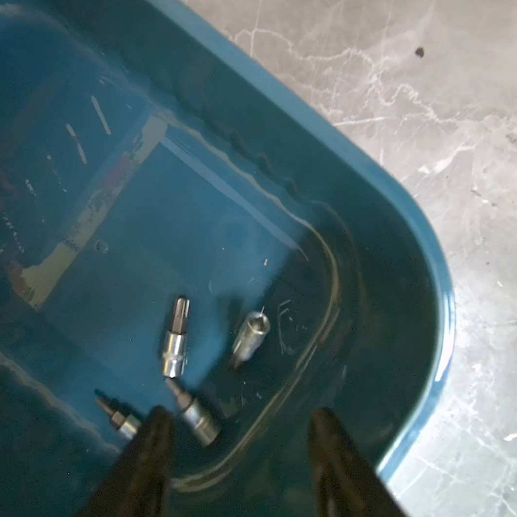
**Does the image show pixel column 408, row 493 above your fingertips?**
No.

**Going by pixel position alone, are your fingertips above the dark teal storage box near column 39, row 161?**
No.

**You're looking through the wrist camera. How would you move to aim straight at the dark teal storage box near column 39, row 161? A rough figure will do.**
Left 9 centimetres; up 5 centimetres.

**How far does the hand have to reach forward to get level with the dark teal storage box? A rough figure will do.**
Around 9 centimetres.

